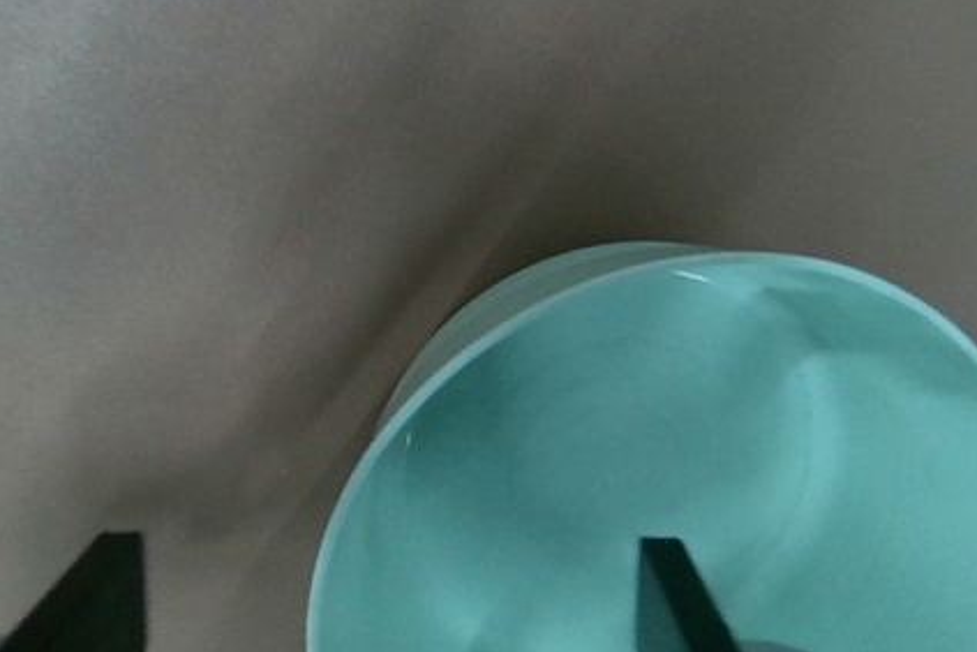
(1) Is the pale green bowl at pixel (675, 514) within 2.5cm of the gripper's line of approach? (yes/no)
Solution: No
(2) For this image, determine the depth of the pale green bowl at pixel (675, 514). Measure in cm.
Solution: About 19.1cm
